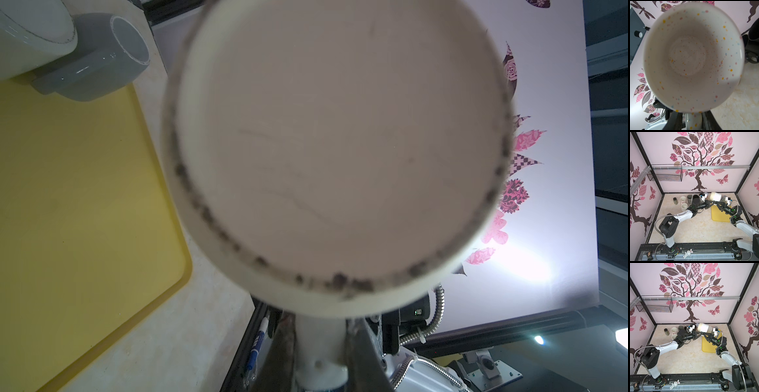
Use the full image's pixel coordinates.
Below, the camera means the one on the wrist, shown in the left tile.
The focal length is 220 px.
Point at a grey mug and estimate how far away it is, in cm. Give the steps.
Pixel: (95, 57)
Edges: (69, 98), (127, 20)
Size in the image = sqrt((127 - 69)^2 + (98 - 20)^2) = 97 px
Actual size ≈ 11.9 cm
Distance from the camera = focal length * actual size / size in the image = 220 * 11.9 / 97 = 27.0 cm
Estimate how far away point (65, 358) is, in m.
0.218
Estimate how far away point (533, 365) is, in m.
0.594
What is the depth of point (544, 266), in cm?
60.8
